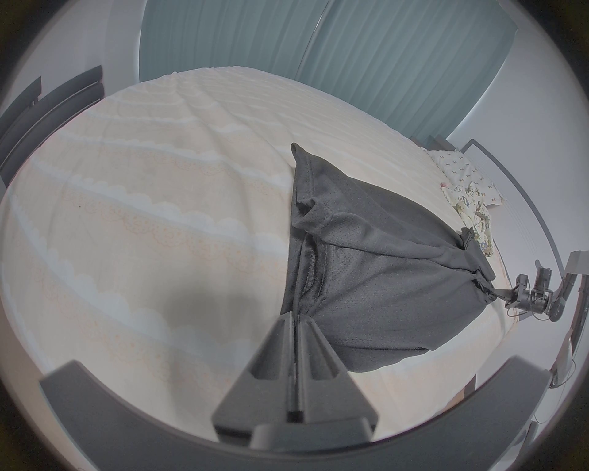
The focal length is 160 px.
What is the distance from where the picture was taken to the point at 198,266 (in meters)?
0.092

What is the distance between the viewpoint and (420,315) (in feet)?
0.440

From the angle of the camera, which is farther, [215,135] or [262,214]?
[215,135]

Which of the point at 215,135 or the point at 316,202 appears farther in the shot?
the point at 215,135

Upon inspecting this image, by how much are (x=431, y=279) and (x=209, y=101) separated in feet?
1.516

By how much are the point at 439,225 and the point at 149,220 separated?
416 millimetres

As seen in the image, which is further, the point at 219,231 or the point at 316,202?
the point at 316,202

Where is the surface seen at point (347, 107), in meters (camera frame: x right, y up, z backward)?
(0.306, 0.737, -0.733)

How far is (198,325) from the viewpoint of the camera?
2.91 inches

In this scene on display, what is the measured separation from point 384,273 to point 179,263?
173mm

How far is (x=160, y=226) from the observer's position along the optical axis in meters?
0.094

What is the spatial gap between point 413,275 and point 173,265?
231 millimetres

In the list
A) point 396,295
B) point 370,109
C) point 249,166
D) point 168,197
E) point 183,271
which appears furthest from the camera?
point 370,109

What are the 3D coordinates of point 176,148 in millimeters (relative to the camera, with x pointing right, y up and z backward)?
(-132, 98, -139)

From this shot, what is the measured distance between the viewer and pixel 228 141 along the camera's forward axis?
0.173m

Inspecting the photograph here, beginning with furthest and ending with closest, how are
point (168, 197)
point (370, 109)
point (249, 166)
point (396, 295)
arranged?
point (370, 109) → point (249, 166) → point (396, 295) → point (168, 197)

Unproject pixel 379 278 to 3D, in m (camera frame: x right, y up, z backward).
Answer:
(0.080, -0.041, -0.136)

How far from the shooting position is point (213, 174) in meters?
0.136

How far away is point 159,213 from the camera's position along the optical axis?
0.322 feet

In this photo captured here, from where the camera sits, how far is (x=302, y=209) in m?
0.142

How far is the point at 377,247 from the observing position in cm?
14.9

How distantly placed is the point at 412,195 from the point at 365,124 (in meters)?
0.482

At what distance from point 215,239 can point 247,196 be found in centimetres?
5.1
